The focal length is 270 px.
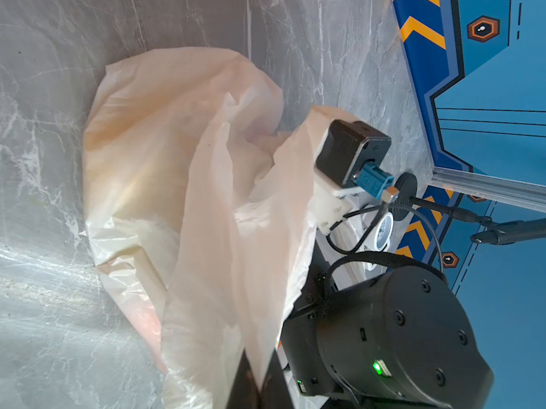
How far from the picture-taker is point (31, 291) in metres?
0.223

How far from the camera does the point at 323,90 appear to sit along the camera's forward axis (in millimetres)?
402

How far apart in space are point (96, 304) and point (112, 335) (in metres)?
0.043

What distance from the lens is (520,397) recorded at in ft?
1.962

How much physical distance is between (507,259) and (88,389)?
2.915 feet

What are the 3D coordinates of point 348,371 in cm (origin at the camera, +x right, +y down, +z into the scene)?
(4.1, 8.5, 15.0)

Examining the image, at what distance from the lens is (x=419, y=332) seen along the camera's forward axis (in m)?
0.134

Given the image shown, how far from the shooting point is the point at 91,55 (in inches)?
8.20

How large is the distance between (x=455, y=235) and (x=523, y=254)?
0.141 meters

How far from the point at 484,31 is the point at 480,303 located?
1.869 feet

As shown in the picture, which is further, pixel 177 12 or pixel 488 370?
pixel 177 12

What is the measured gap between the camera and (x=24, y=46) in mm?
182

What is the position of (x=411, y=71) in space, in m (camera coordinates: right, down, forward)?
(0.298, -0.270, 0.602)

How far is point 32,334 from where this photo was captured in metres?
0.233

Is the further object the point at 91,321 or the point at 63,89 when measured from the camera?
the point at 91,321

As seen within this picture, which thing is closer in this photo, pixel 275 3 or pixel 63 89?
pixel 63 89

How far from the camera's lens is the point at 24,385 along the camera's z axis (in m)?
0.239

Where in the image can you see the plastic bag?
(176,154)
